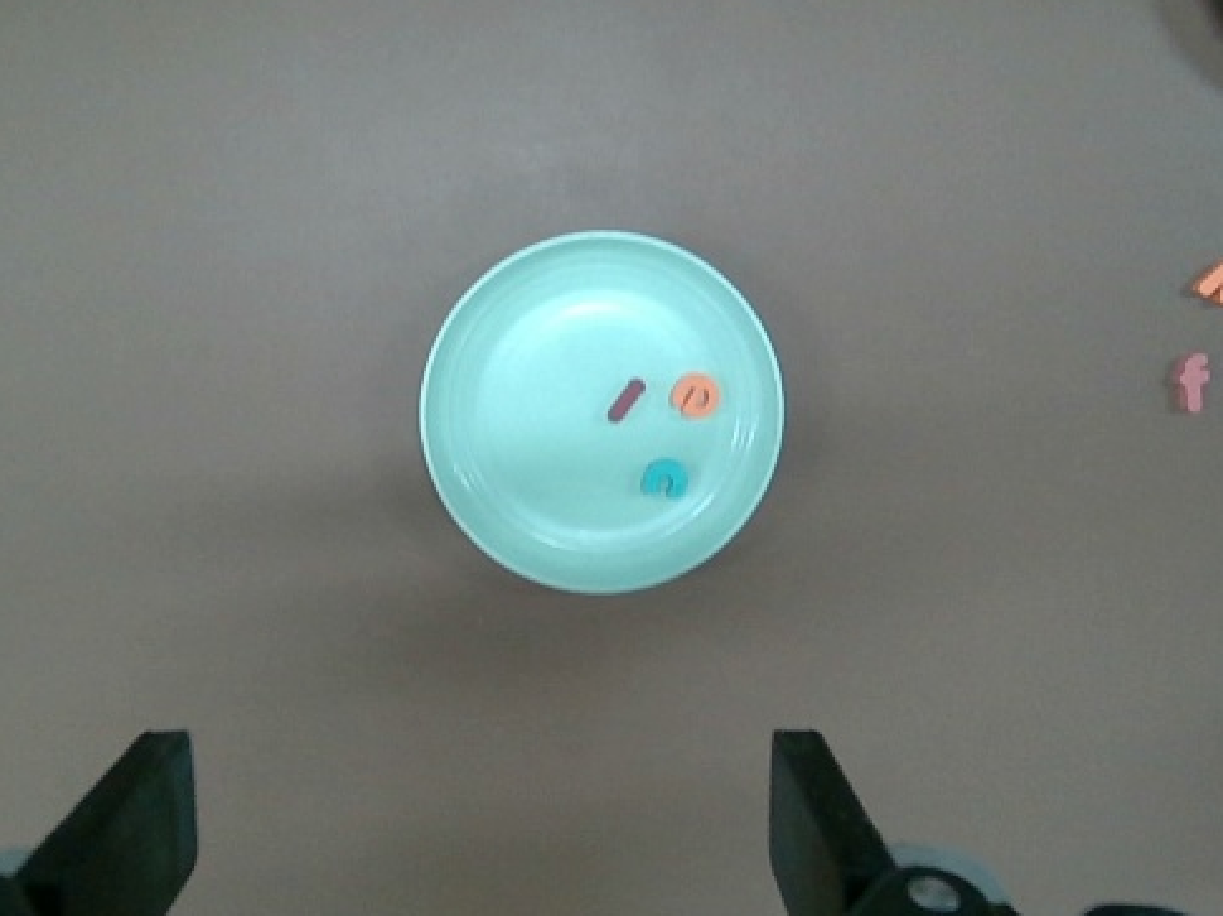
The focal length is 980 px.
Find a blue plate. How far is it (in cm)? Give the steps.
Pixel: (598, 483)
Edges: (422, 412), (782, 412)
Size in pixels = 782 - 422 = 360 px
Physical size ≈ 19.7 cm
Distance from the camera = focal length * physical size / size in pixels = 980 * 19.7 / 360 = 53.6 cm
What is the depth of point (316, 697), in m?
0.57
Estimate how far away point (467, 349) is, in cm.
54.0
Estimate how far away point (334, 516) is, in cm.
55.8
